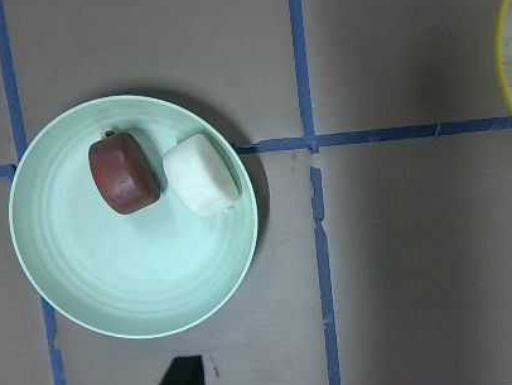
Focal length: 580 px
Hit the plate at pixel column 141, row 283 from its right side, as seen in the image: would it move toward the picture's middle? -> no
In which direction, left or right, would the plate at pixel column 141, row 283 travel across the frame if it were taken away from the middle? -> left
